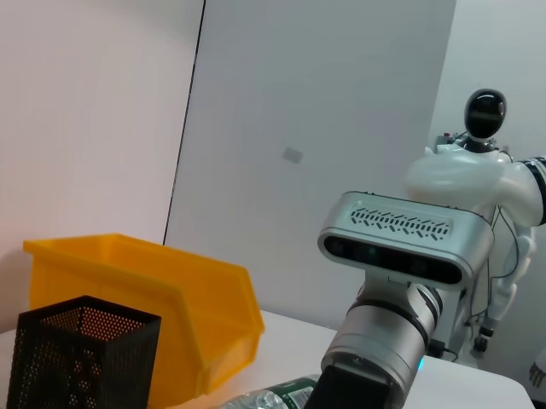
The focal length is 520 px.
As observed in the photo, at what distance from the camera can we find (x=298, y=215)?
2.789ft

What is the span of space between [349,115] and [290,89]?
0.106m

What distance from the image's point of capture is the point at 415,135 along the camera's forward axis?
0.800 m

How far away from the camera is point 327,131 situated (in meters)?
0.834

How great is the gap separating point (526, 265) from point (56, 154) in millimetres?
2086

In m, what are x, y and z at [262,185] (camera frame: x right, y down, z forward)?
(-0.008, -0.036, 0.864)

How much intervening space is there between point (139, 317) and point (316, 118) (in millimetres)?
524

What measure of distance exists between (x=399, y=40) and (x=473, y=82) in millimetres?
1972

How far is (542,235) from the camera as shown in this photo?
2494 mm

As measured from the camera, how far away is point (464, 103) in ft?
8.443

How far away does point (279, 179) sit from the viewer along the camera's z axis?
0.856 meters

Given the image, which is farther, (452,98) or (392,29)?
(452,98)

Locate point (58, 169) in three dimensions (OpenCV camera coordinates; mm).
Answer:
(-255, -45, 638)

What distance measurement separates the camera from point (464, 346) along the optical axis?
237.5 cm

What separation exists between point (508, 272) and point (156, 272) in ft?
6.541

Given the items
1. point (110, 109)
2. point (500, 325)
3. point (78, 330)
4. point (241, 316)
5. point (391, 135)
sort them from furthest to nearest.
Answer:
point (500, 325) → point (391, 135) → point (110, 109) → point (241, 316) → point (78, 330)

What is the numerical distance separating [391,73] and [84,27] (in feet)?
1.467

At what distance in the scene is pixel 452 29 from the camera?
2582 mm

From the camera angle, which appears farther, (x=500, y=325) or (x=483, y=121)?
(x=500, y=325)

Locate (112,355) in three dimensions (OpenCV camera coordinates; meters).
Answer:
(-0.100, 0.097, 0.339)

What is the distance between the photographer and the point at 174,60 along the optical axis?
829 millimetres

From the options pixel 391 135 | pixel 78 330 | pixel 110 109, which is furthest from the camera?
pixel 391 135
